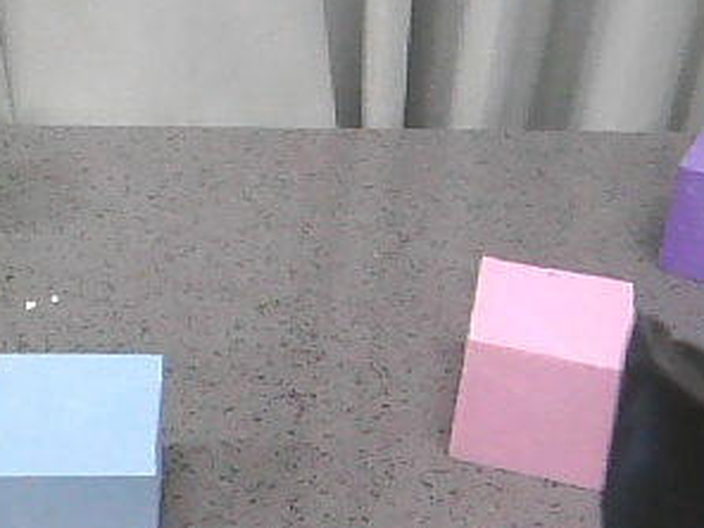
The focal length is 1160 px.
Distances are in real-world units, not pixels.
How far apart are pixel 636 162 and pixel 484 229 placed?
131 millimetres

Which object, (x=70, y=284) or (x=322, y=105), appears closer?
(x=70, y=284)

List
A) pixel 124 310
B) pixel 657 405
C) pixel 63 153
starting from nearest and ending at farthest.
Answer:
1. pixel 657 405
2. pixel 124 310
3. pixel 63 153

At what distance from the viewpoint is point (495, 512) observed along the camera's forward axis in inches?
18.05

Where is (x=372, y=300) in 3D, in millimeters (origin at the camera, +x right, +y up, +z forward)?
(10, -17, 565)

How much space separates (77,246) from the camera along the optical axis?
0.583 m

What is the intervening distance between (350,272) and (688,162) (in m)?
0.174

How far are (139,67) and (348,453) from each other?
1.012 feet

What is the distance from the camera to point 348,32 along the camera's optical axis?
704 millimetres

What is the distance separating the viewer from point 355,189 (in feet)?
2.144

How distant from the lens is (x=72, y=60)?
68.0 cm

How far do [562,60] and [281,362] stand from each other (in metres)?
0.330

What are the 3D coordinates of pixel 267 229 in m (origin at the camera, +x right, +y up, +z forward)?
(-0.044, 0.018, 0.611)

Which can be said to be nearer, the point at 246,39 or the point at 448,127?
the point at 246,39

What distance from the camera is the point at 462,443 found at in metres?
0.476

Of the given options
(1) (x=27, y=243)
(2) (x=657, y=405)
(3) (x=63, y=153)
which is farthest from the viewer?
(3) (x=63, y=153)

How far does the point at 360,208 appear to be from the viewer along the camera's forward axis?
0.637 meters

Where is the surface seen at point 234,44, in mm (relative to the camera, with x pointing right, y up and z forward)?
(-69, 130, 678)

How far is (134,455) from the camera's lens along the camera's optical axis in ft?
1.247

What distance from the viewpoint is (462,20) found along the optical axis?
71.5 centimetres

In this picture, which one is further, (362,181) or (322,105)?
(322,105)

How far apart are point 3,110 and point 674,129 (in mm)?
425

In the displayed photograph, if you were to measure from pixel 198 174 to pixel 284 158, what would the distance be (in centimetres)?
5.4
